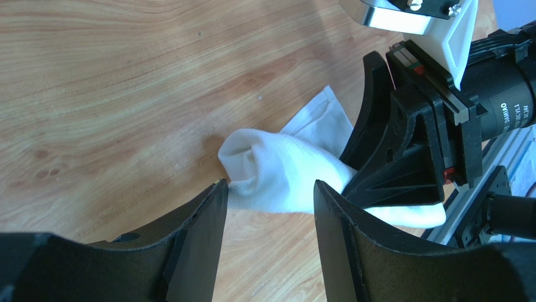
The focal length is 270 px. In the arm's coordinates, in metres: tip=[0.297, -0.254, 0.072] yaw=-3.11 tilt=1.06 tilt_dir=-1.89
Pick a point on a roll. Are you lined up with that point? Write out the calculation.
Roll: pixel (277, 173)
Spot straight below the gripper: (249, 186)
Error right in the image ~ 0.016 m
Error up in the image ~ 0.009 m
Image right, in the arm's axes = (cos(yaw), sin(yaw)) = (cos(-3.11), sin(-3.11)) = (-1.000, -0.032)
Image up, in the arm's axes = (-sin(yaw), cos(yaw)) = (0.032, -1.000)
Move = error right * image right + error up * image up = 0.016 * (-1.000, -0.032) + 0.009 * (0.032, -1.000) = (-0.016, -0.010) m
Target = tip + move = (0.297, -0.254) + (-0.016, -0.010) = (0.281, -0.264) m
Length of the move = sqrt((-0.016)**2 + (-0.010)**2) = 0.019 m
Lined up (within 0.02 m)? 0.019 < 0.02, so yes
